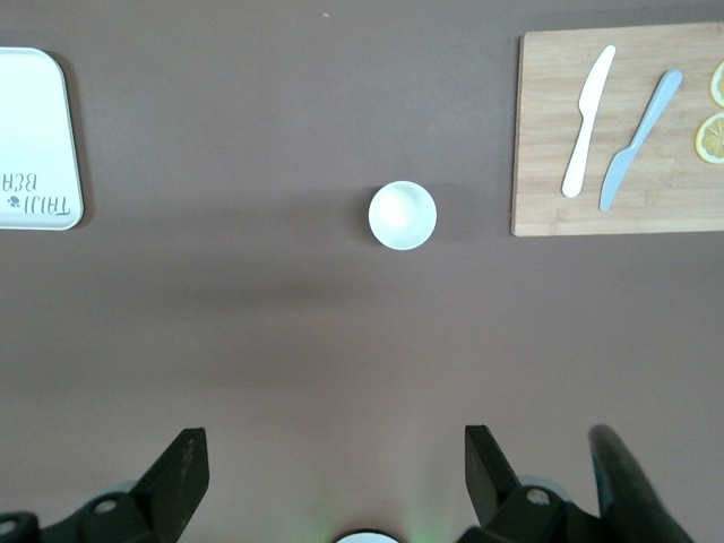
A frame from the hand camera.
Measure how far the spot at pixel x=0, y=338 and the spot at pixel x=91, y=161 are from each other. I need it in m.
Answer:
0.306 m
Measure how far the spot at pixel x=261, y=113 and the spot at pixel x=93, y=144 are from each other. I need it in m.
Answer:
0.223 m
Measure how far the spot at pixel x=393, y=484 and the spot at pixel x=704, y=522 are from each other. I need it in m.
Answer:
0.492 m
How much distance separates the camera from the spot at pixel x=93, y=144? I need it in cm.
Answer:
55.7 cm
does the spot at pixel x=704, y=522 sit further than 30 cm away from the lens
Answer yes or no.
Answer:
yes
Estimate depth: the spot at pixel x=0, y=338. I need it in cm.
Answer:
63.2 cm
